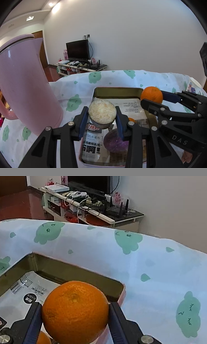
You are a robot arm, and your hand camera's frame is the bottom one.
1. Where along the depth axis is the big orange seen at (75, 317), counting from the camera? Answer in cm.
9.7 centimetres.
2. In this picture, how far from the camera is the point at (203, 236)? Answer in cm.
The depth is 110.6 centimetres.
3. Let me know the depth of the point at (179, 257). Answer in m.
0.241 metres, roughly.
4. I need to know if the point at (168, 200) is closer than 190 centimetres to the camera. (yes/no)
Yes
